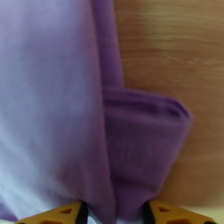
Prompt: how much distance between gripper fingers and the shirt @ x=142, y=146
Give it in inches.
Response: about 1.7 in

